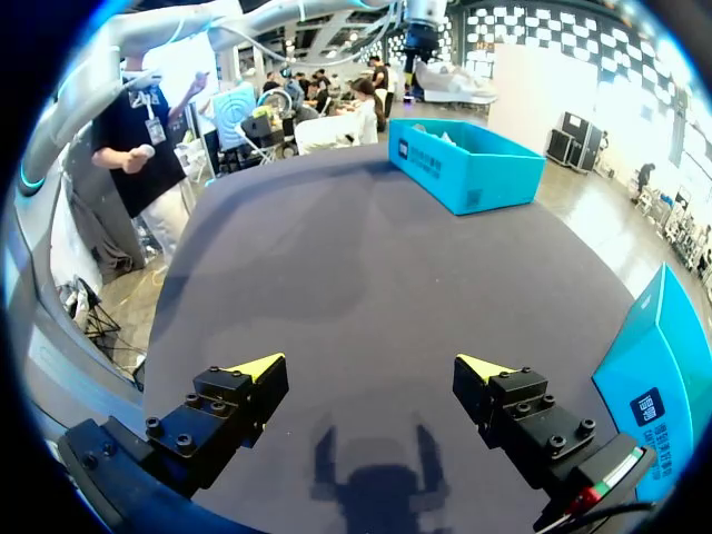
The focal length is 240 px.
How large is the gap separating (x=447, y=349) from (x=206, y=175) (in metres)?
4.373

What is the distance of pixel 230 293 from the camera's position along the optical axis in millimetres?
332

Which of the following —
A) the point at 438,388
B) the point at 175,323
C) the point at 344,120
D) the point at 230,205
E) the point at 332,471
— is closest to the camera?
the point at 332,471

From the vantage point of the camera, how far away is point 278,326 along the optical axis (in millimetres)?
292

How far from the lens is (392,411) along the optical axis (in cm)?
21.9

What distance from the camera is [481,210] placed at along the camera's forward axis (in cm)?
47.6

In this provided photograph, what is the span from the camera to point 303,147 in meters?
1.458

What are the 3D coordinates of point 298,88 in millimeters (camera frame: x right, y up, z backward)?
(-1009, 2568, -2380)

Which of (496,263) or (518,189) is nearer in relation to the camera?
(496,263)

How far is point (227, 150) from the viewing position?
2407mm

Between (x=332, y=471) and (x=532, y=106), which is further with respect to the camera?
(x=532, y=106)

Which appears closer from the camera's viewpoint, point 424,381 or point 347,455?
point 347,455

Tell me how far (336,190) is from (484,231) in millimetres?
357

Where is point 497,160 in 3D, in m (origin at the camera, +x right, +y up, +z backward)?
(0.260, 0.232, -0.390)

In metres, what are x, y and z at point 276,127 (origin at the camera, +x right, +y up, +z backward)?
(-1.071, 1.648, -2.108)

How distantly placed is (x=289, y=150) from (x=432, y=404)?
3410 mm

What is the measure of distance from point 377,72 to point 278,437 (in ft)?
15.022

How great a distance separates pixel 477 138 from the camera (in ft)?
2.046

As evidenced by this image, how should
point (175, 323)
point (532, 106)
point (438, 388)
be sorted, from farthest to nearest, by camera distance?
point (532, 106) → point (175, 323) → point (438, 388)

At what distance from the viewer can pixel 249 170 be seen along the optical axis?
2.369ft

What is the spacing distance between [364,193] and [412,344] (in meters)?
0.388

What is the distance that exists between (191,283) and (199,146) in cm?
423.8

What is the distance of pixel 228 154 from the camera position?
8.111ft
